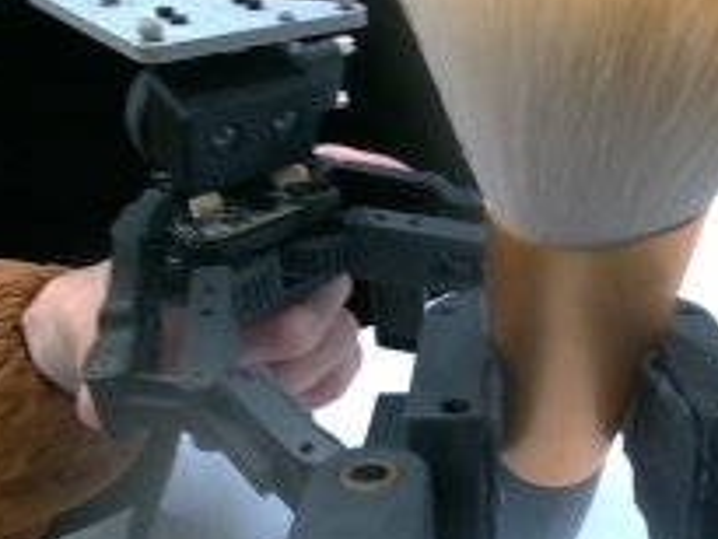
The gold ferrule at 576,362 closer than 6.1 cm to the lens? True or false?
False.
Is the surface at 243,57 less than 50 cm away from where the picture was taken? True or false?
True.
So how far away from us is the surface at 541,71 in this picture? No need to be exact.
The surface at 541,71 has a depth from the camera of 6 cm.
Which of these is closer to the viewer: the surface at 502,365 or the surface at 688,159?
Of the surface at 502,365 and the surface at 688,159, nearest the camera position is the surface at 688,159.
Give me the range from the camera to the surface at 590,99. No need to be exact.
The surface at 590,99 lies at roughly 6 cm from the camera.
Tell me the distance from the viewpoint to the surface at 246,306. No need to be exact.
In camera coordinates, the surface at 246,306 has a depth of 22 cm.
